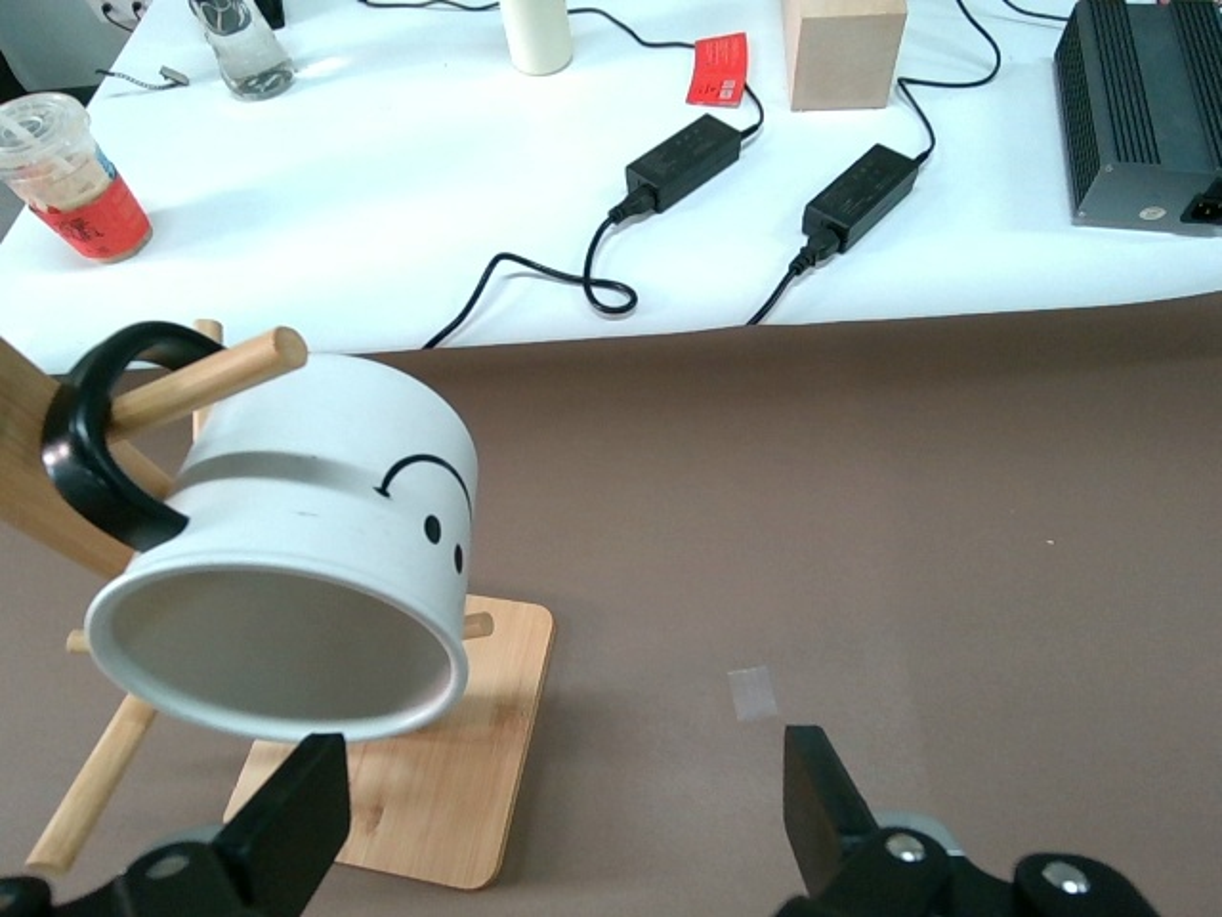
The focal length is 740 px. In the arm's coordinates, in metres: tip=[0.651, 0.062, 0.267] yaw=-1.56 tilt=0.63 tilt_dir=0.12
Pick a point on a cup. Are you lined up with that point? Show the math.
Cup: pixel (291, 597)
Where the gripper would land if it went straight down: (643, 838)
Offset right in the image: about -0.089 m
Offset up in the image: about 0.051 m
Image right, in the arm's axes = (cos(yaw), sin(yaw)) = (cos(-1.56), sin(-1.56)) = (0.011, -1.000)
Image up, in the arm's axes = (-sin(yaw), cos(yaw)) = (1.000, 0.011)
Move = offset right * image right + offset up * image up = -0.089 * (0.011, -1.000) + 0.051 * (1.000, 0.011) = (0.050, 0.090) m
Goal = tip + move = (0.651, 0.062) + (0.050, 0.090) = (0.701, 0.152) m
Distance to move = sqrt(0.050^2 + 0.090^2) = 0.103 m
Lined up (within 0.02 m)? 0.103 >= 0.02, so no
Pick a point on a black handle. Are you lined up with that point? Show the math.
Black handle: pixel (86, 476)
Where the gripper would land if it went straight down: (643, 838)
Offset right in the image: about -0.107 m
Offset up in the image: about 0.055 m
Image right, in the arm's axes = (cos(yaw), sin(yaw)) = (cos(-1.56), sin(-1.56)) = (0.011, -1.000)
Image up, in the arm's axes = (-sin(yaw), cos(yaw)) = (1.000, 0.011)
Move = offset right * image right + offset up * image up = -0.107 * (0.011, -1.000) + 0.055 * (1.000, 0.011) = (0.054, 0.108) m
Goal = tip + move = (0.651, 0.062) + (0.054, 0.108) = (0.705, 0.170) m
Distance to move = sqrt(0.054^2 + 0.108^2) = 0.121 m
Lined up (within 0.02 m)? 0.121 >= 0.02, so no
